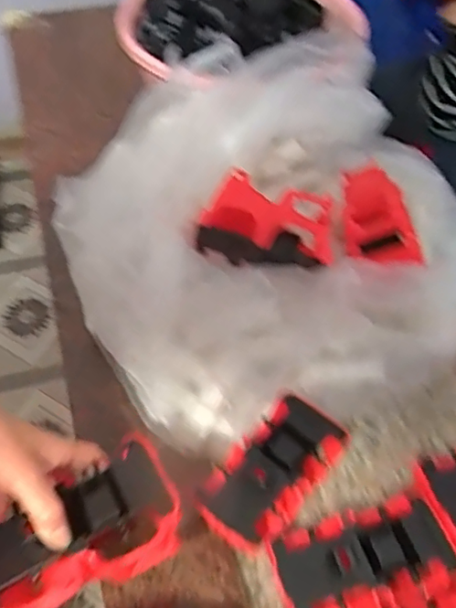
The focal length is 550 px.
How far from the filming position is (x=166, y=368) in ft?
1.973

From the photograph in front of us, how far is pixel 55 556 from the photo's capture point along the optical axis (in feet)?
1.207

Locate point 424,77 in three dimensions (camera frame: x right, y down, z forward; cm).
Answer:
(36.8, -42.3, 111.4)

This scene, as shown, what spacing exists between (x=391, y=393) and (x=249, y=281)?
0.215 m

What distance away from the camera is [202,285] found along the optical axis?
0.622 m

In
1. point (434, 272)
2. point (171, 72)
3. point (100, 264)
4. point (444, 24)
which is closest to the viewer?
point (100, 264)

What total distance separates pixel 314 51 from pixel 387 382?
19.29 inches

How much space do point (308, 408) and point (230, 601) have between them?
20.0 centimetres

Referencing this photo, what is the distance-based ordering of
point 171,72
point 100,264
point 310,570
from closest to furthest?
point 310,570
point 100,264
point 171,72

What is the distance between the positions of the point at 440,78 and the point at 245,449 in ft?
2.874

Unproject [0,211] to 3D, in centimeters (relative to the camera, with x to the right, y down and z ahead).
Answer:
(-71.8, -28.6, 171.5)

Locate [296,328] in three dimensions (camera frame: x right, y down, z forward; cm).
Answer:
(7.7, 3.0, 63.1)

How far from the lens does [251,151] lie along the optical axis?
800 mm

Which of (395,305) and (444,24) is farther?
(444,24)

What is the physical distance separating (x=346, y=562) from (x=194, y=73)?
0.682m

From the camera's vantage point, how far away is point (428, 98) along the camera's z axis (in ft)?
3.736

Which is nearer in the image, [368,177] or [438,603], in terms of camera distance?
[438,603]

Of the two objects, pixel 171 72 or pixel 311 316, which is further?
pixel 171 72

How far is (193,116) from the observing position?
835 millimetres

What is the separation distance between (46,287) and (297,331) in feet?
3.568

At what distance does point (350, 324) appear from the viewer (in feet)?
2.055

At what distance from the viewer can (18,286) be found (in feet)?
5.056

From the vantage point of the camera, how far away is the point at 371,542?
47.2cm
